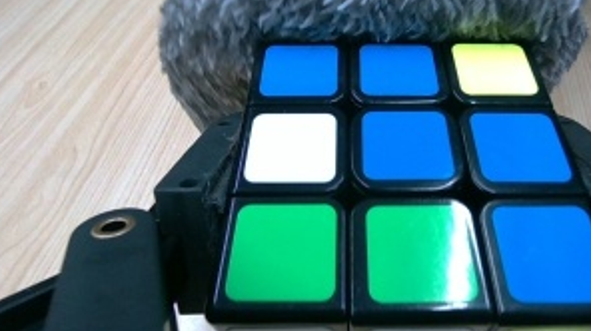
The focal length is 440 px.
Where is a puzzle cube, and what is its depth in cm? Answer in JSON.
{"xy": [416, 180], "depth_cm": 7.4}
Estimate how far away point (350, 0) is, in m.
0.10
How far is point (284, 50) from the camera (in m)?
0.09
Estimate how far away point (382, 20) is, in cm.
9.4
